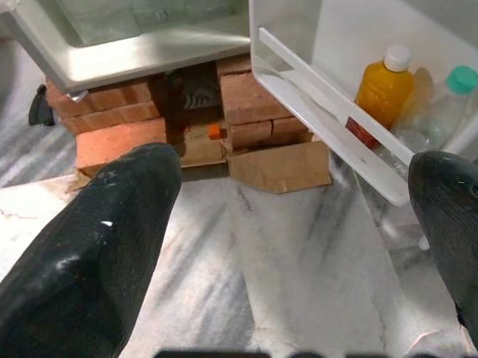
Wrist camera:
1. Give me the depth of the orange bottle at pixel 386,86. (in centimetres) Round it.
44 cm
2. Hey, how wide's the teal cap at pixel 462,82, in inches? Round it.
1 in
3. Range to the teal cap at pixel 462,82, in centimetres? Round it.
37 cm
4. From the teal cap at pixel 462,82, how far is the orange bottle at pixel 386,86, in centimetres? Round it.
9 cm
